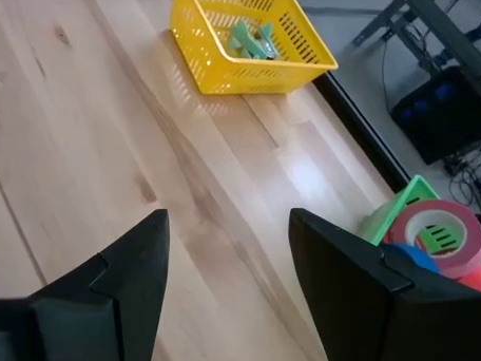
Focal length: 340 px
If the tape stays put, which way does the yellow basket located at (214, 3) go to reach it, right or left?
Answer:
Right
Is the yellow basket located at (214, 3) down or up from the tape, going by the image?
Answer:
Up
After a forward step of 13 centimetres, would the gripper's fingertips sit beyond the yellow basket located at (214, 3)? Write 1 for yes and 0 for no.
Answer:
0
